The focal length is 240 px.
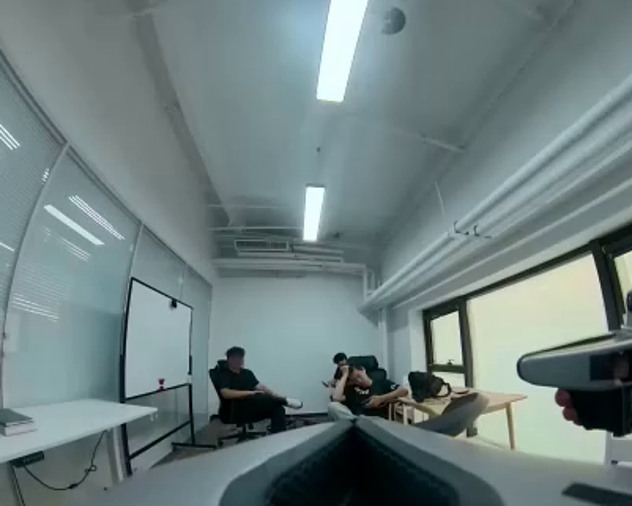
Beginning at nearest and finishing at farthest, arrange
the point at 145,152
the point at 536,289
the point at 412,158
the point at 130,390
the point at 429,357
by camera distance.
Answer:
the point at 130,390 < the point at 536,289 < the point at 145,152 < the point at 412,158 < the point at 429,357

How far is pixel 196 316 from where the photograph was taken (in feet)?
10.444

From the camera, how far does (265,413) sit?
221.9 cm

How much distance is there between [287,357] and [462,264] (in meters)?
2.847

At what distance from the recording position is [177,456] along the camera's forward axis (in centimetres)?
176.3

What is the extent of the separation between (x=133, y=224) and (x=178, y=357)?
1.325 m

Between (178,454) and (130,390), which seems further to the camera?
(178,454)

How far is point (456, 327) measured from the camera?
268.4 centimetres

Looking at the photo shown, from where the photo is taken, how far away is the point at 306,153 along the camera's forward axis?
2713mm

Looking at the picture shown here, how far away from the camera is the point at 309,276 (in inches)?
166.94

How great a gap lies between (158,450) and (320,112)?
11.877 ft

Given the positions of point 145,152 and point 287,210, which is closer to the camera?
point 145,152

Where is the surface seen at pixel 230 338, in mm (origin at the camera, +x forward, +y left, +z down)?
(3558, 1388, 1311)

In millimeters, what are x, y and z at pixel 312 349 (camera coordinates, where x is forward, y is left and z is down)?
(3604, 73, 1536)

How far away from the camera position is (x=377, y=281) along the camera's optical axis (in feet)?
12.994

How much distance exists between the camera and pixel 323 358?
3.547m

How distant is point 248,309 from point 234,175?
6.808 ft
